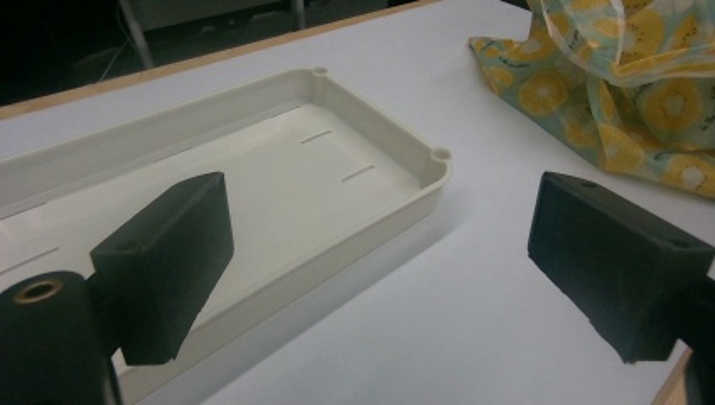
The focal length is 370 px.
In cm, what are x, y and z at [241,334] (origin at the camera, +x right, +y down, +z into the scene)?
(-6.8, 7.8, 21.4)

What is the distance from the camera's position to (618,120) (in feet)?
1.071

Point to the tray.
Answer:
(420, 181)

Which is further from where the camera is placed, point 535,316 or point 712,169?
point 712,169

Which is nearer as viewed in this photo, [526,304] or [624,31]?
[526,304]

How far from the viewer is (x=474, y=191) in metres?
0.310

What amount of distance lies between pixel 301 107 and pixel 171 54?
73.17 inches

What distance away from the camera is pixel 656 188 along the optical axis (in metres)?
0.321

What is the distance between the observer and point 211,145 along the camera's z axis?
1.107ft

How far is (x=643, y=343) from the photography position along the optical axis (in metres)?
0.070

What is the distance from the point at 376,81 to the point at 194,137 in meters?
0.216

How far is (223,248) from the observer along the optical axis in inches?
3.64

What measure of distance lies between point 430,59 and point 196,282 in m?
0.471

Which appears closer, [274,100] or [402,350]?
[402,350]

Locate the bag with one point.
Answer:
(623, 91)

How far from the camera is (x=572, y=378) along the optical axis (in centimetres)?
20.5

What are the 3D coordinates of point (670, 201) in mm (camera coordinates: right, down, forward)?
(266, -1, 309)

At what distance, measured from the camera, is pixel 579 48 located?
0.975 feet

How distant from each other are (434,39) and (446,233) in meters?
0.367
